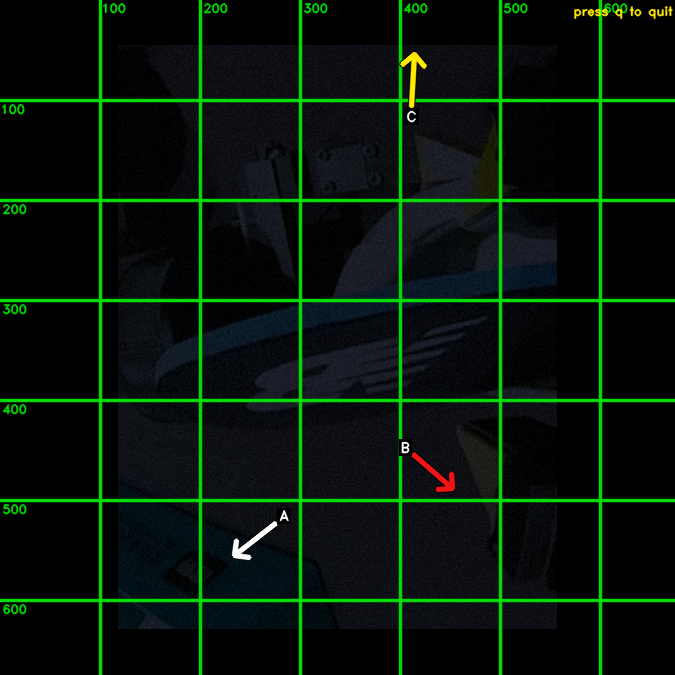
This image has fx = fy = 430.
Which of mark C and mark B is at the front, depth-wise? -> mark C
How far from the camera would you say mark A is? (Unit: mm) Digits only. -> 398
